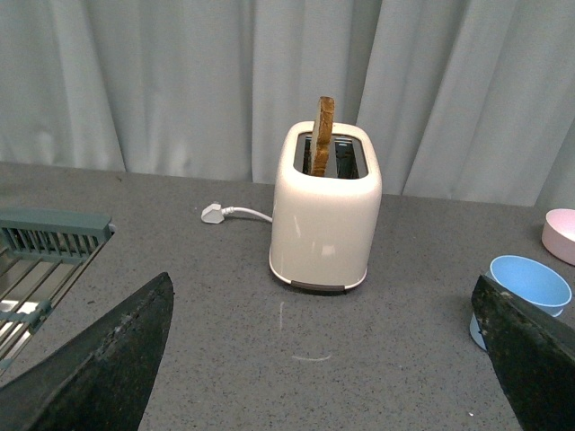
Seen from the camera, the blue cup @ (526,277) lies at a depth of 42 cm.
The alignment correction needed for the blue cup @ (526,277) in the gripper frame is 27 cm right and 20 cm down.
